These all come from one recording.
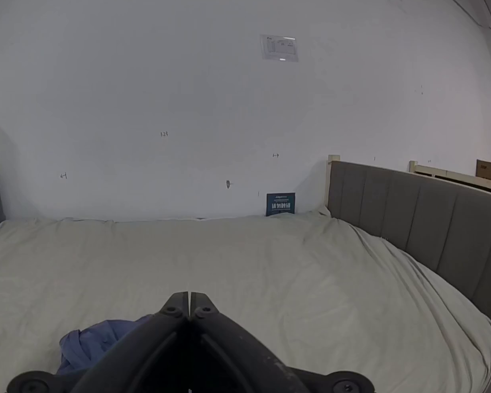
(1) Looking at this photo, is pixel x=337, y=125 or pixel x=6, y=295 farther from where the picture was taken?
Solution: Pixel x=337, y=125
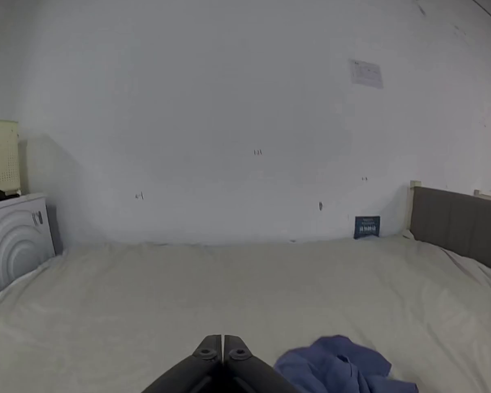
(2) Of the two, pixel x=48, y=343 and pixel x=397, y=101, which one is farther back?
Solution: Pixel x=397, y=101
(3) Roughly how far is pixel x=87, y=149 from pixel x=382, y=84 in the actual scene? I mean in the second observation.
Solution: ~177.7 cm
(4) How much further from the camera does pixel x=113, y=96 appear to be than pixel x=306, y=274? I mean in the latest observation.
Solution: ~35.6 cm
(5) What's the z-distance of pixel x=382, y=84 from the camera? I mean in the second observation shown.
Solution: ~117.1 cm
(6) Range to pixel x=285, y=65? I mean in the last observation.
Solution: ~114.0 cm
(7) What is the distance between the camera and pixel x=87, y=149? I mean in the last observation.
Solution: ~112.8 cm
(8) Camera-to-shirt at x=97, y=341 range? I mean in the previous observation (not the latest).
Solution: ~30.6 cm
